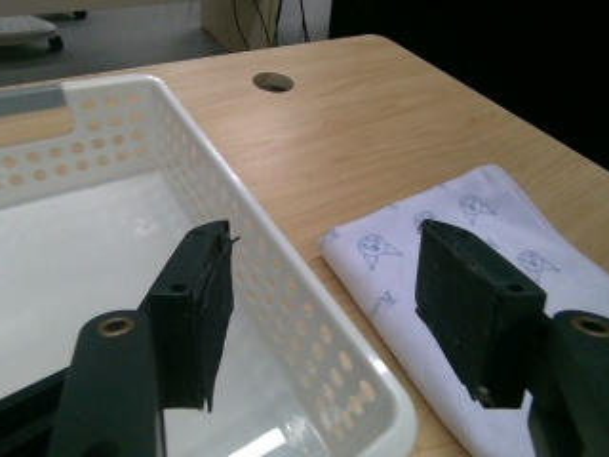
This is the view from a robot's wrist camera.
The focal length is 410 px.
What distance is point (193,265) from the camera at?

8.0 centimetres.

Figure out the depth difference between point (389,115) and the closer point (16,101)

21.9 centimetres.

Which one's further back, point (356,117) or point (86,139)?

Point (356,117).

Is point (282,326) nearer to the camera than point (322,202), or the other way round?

Point (282,326).

